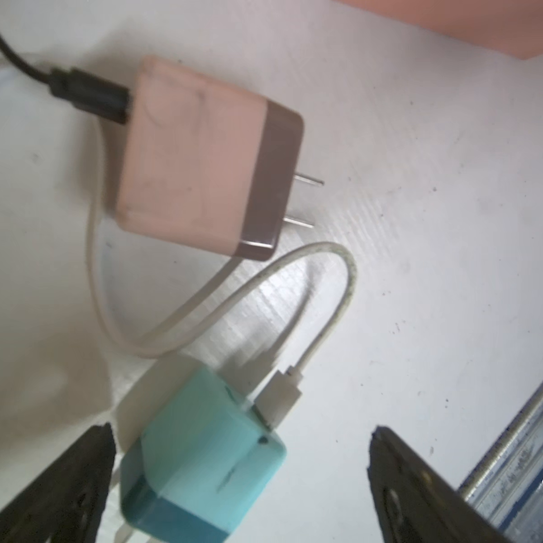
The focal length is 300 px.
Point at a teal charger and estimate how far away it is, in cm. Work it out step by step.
Pixel: (204, 459)
Edges: (145, 428), (248, 509)
Size in pixels = √((248 − 145)² + (509 − 428)²) = 131 px
Actual size ≈ 4.5 cm
Distance from the camera = focal length × actual size ÷ size in pixels = 300 × 4.5 ÷ 131 = 10.3 cm
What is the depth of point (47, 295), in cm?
9.3
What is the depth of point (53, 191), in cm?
8.8
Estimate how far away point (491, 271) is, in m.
0.166
